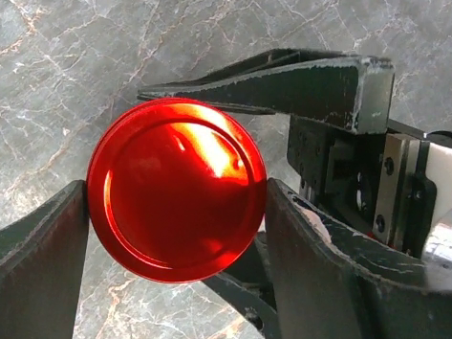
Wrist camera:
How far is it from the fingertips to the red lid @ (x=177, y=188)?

0.014 metres

